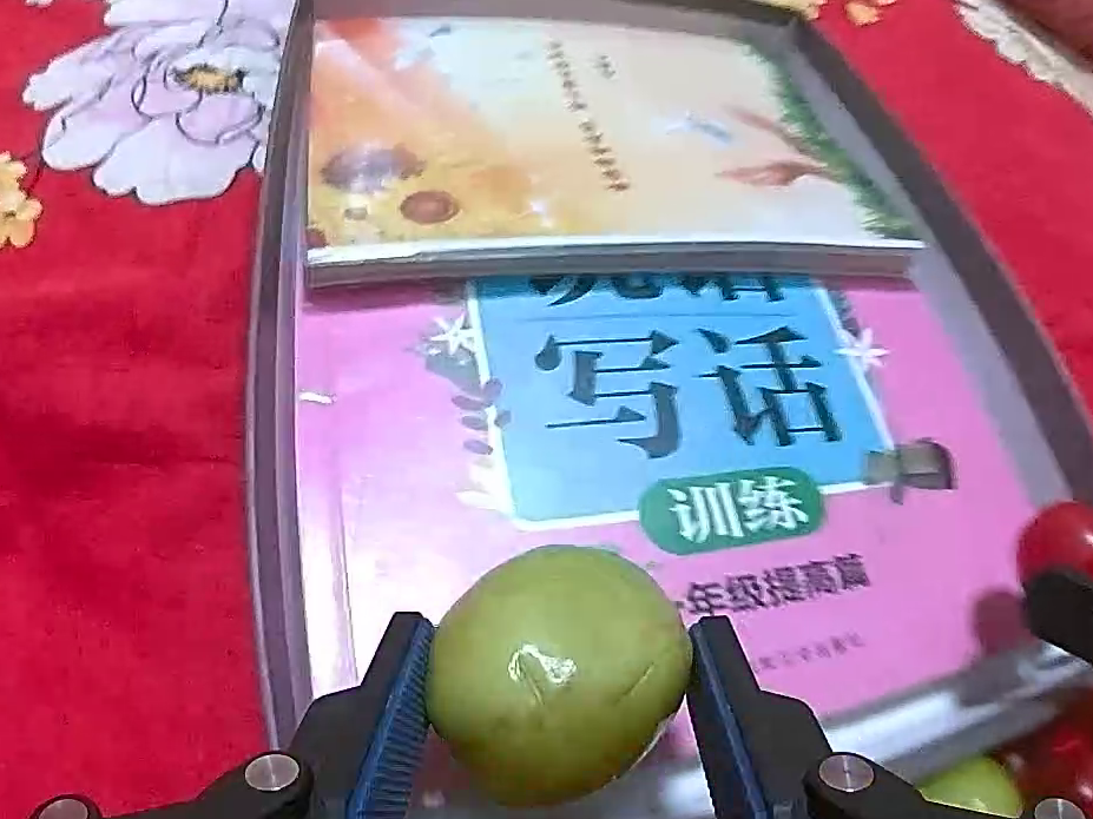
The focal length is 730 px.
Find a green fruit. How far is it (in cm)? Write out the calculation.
Position in the image: (559, 662)
Edge pixels: (477, 582), (635, 759)
Size in the image = √((635 - 477)² + (759 - 582)²) = 237 px
Actual size ≈ 3.6 cm
Distance = focal length × actual size / size in the image = 730 × 3.6 / 237 = 11.1 cm
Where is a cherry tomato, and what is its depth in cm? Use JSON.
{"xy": [1070, 535], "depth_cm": 14.4}
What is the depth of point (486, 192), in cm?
20.3
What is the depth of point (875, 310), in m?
0.230
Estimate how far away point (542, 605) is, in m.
0.107
